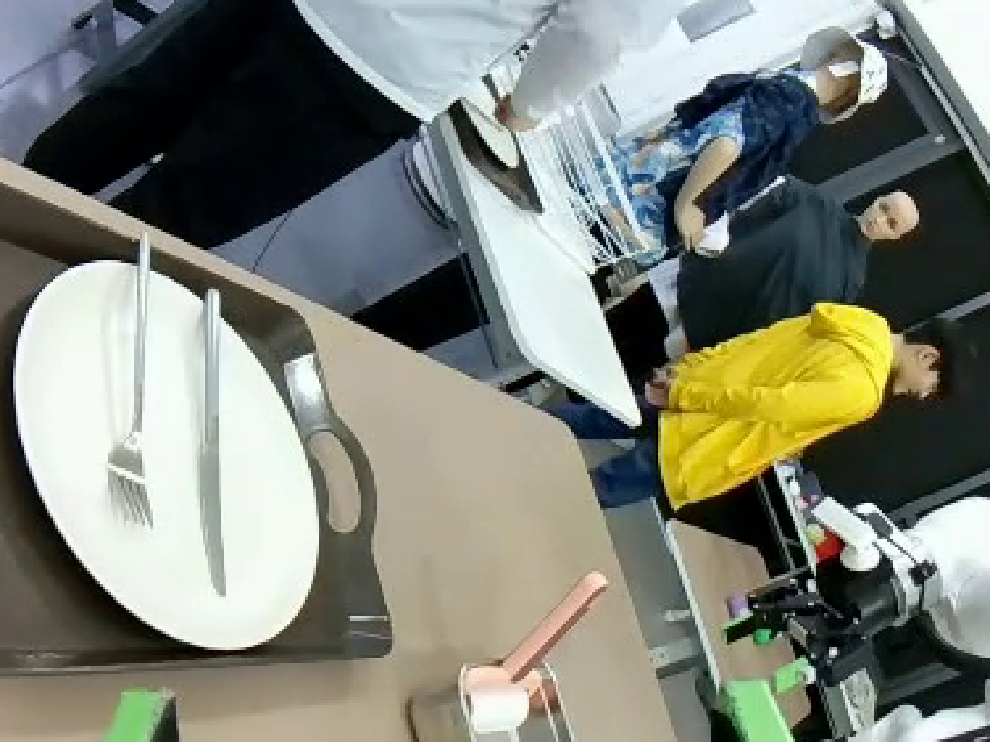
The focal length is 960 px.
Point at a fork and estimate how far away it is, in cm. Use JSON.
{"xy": [130, 498], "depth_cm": 52.6}
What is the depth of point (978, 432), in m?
3.483
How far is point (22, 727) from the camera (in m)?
0.414
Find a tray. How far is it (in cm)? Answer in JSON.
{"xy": [1, 603], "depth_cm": 43.4}
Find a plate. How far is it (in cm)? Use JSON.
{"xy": [77, 332], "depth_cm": 52.9}
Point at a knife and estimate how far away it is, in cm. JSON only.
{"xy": [211, 298], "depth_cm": 64.2}
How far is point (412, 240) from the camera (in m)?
3.384
